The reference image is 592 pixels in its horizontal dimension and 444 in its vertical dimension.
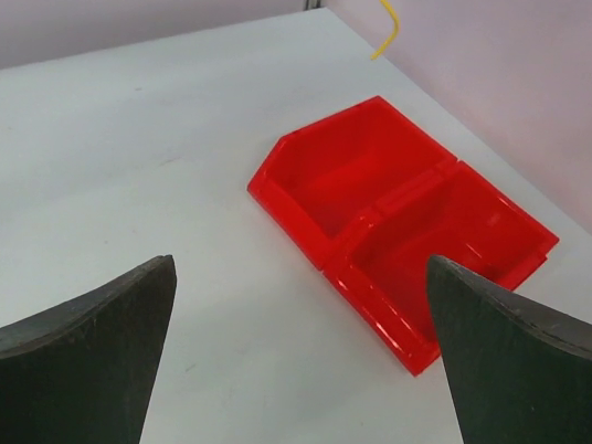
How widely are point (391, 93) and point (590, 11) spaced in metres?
0.256

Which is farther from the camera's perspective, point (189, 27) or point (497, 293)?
point (189, 27)

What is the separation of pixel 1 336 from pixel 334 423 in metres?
0.307

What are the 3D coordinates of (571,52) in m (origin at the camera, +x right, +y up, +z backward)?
(0.299, 0.184, -0.457)

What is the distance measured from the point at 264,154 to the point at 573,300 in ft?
1.224

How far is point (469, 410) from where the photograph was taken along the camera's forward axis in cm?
11.1

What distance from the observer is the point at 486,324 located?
0.328ft

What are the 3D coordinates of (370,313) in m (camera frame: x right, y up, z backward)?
(0.064, -0.078, -0.372)

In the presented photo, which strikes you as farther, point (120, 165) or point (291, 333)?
point (120, 165)

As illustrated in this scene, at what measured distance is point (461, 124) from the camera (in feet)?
1.976

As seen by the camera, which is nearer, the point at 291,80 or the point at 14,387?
the point at 14,387

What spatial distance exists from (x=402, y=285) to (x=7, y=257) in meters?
0.373

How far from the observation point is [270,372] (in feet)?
1.187

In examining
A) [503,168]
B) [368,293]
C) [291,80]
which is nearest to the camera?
[368,293]

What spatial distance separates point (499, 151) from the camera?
1.892 ft

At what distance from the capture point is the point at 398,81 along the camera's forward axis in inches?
25.52

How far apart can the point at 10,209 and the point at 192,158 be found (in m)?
0.189

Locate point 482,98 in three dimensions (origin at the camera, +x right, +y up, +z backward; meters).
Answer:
(0.250, 0.165, -0.571)

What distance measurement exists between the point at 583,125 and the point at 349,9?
42.1cm

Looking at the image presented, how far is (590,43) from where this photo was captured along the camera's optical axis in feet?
1.441

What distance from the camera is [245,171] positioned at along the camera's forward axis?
495 millimetres

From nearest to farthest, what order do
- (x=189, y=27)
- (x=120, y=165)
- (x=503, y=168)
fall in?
(x=120, y=165), (x=503, y=168), (x=189, y=27)

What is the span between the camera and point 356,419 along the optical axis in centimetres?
34.7
